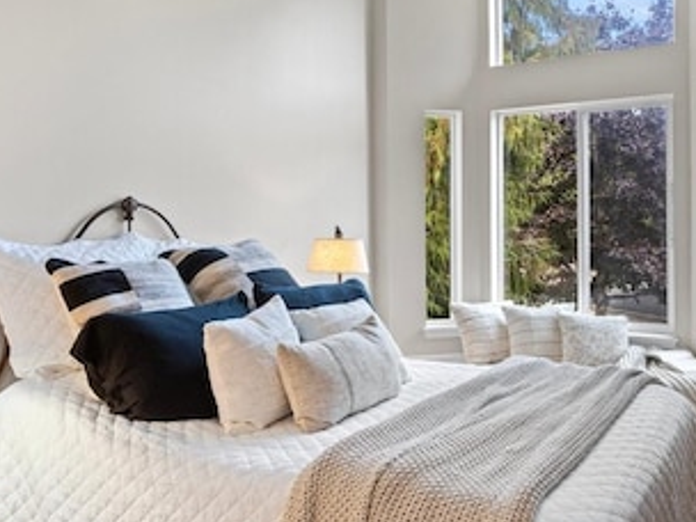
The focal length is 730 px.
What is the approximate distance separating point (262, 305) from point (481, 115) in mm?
2625

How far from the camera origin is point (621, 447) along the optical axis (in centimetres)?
200

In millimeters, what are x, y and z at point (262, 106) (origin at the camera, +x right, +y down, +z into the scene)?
(-451, -826, 3846)

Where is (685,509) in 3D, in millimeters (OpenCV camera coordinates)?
(1072, 784, 2282)

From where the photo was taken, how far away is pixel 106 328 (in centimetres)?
233

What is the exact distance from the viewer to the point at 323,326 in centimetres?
277

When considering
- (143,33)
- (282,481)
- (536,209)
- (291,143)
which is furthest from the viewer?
(536,209)

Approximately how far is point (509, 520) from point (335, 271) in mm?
2444

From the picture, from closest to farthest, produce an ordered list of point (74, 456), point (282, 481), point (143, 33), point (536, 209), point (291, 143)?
1. point (282, 481)
2. point (74, 456)
3. point (143, 33)
4. point (291, 143)
5. point (536, 209)

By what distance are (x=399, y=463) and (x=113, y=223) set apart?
185cm

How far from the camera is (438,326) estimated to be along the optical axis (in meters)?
4.81

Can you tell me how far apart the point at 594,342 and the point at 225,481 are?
2.81m

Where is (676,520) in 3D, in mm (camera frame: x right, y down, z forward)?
(941, 740, 2063)

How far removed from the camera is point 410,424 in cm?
208

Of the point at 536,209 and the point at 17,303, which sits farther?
the point at 536,209

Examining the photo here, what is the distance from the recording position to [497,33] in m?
4.94

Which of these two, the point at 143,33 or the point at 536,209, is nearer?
the point at 143,33

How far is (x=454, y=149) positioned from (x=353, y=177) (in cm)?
86

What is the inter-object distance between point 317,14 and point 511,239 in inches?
77.9

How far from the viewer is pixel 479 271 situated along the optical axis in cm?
494

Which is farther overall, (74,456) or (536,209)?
(536,209)

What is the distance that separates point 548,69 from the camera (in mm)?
4667

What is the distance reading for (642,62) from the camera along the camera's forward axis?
4.31m
